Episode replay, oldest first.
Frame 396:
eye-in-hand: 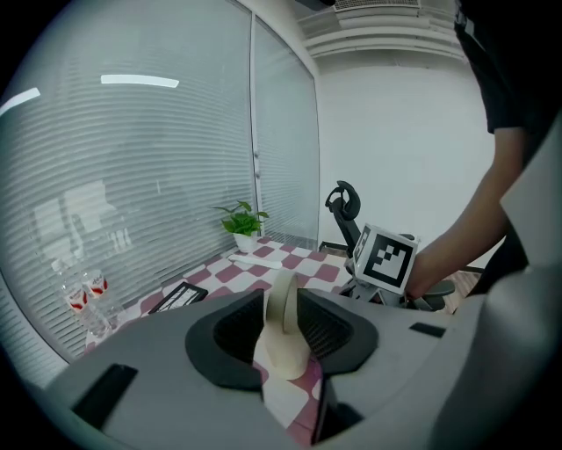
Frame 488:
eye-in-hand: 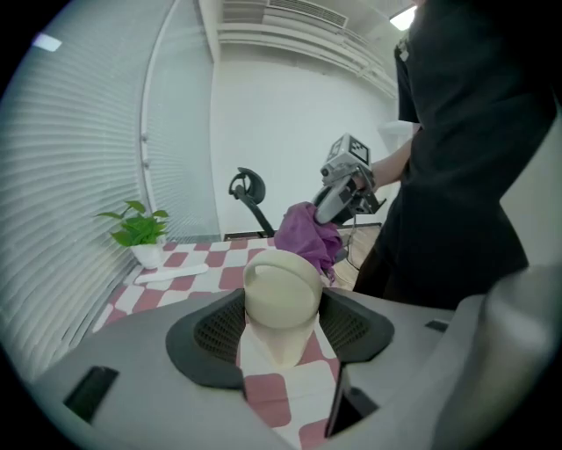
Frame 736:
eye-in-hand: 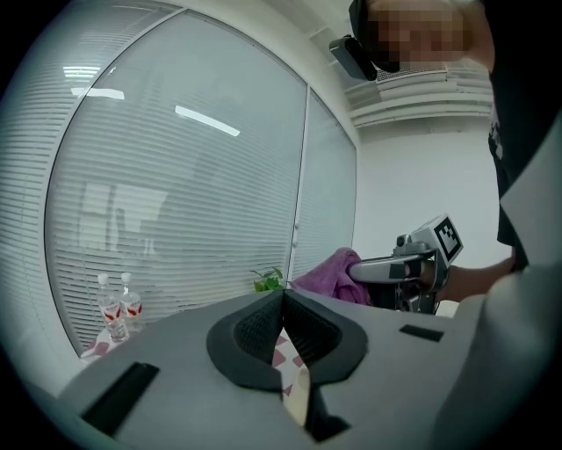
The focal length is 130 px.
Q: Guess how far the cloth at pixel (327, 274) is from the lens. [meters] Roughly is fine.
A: Approximately 0.15 m.
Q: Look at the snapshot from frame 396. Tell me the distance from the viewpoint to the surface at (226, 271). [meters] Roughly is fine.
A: Approximately 0.44 m.
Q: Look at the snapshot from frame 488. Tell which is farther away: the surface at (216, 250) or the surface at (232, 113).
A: The surface at (232, 113).
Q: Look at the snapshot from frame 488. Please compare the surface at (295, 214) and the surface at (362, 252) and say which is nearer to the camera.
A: The surface at (295, 214).
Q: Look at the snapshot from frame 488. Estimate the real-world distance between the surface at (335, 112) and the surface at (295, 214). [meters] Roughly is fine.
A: Approximately 1.99 m.
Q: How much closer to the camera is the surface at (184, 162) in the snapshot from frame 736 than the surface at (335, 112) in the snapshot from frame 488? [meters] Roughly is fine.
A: 0.99 m.
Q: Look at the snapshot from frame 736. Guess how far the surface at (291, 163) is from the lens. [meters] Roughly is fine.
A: Approximately 0.74 m.
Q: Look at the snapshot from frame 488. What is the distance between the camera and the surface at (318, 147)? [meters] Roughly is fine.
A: Approximately 1.53 m.
